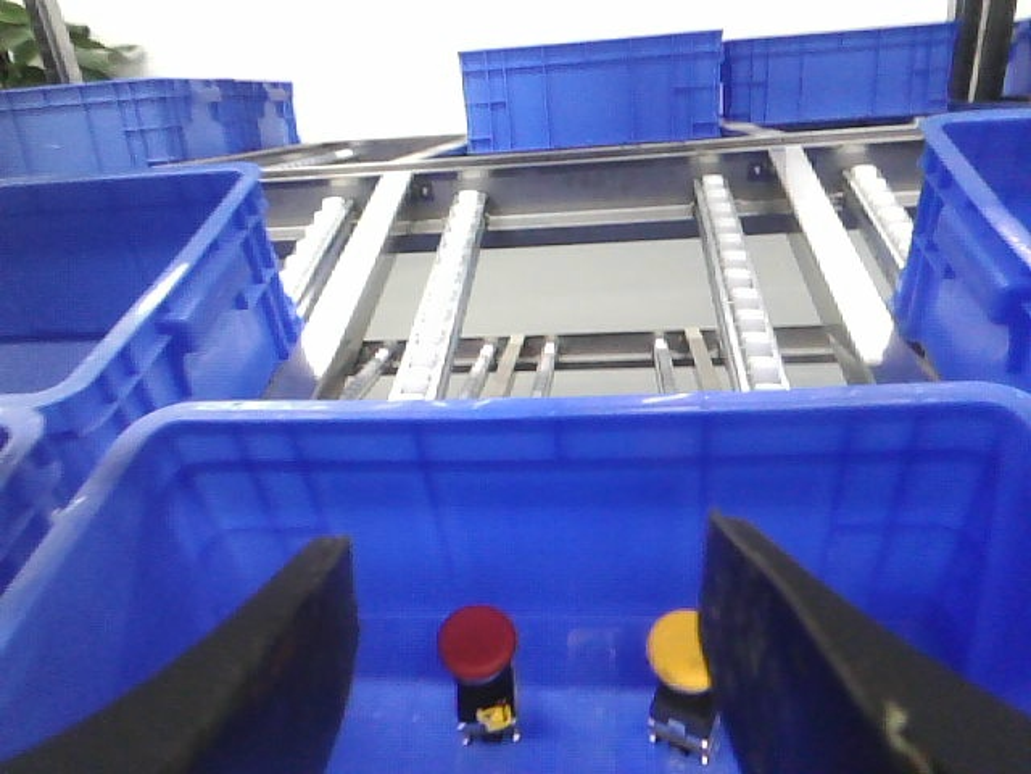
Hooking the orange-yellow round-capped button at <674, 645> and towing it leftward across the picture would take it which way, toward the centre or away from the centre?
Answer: Toward the centre
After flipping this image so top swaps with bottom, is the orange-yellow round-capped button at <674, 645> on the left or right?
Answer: Right
